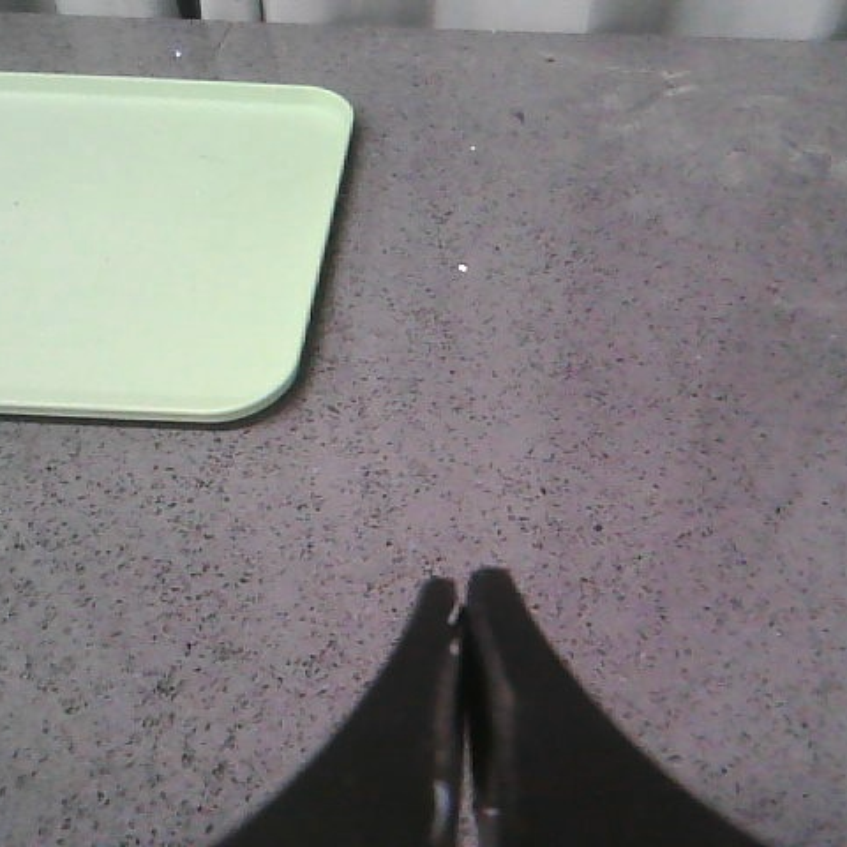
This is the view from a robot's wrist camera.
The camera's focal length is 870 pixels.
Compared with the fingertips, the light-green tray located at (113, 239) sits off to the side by 18.3 centimeters to the left.
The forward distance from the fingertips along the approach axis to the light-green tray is 35.2 centimeters.
